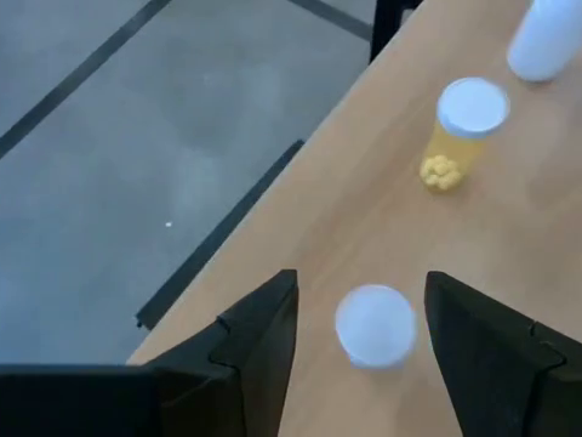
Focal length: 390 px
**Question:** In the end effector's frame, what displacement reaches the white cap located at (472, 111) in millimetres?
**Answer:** 45mm right; 44mm up; 65mm forward

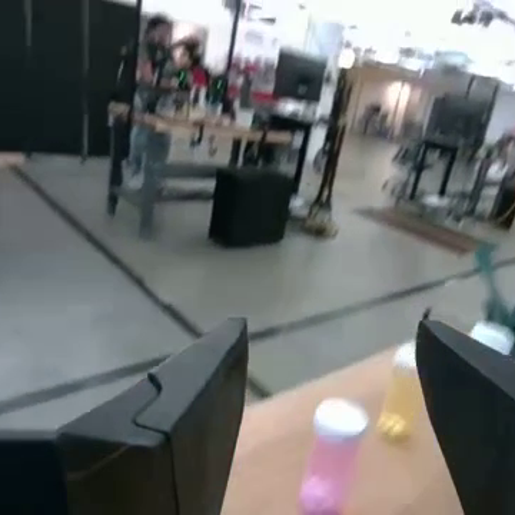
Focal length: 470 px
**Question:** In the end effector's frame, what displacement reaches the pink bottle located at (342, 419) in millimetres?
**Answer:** 12mm right; 101mm down; 98mm forward

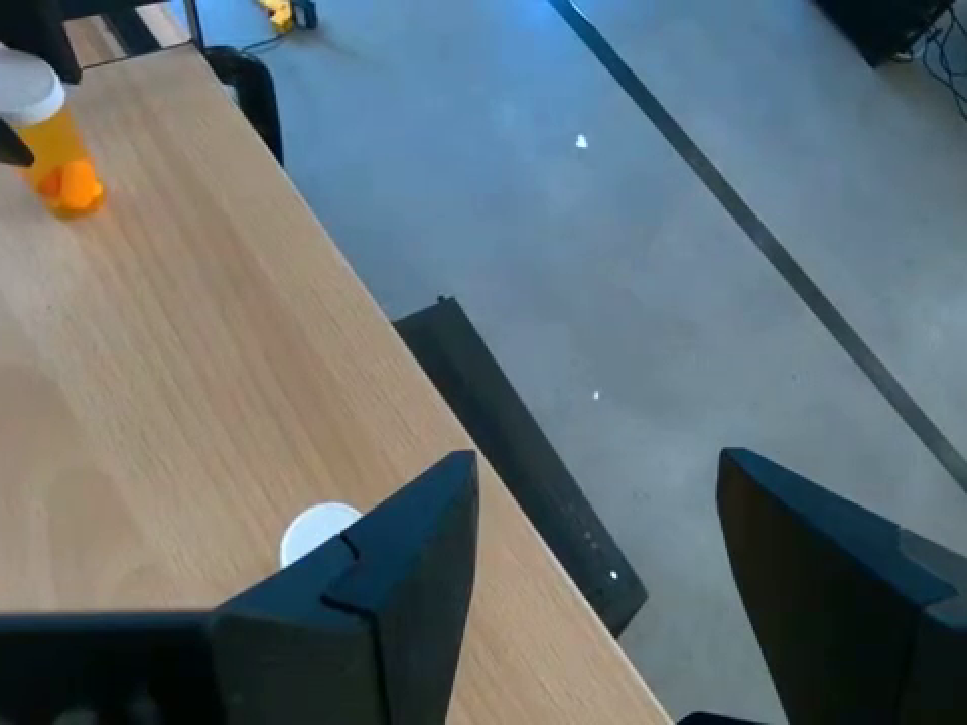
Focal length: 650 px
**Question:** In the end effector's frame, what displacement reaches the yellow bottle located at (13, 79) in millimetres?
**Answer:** 186mm left; 68mm up; 134mm forward

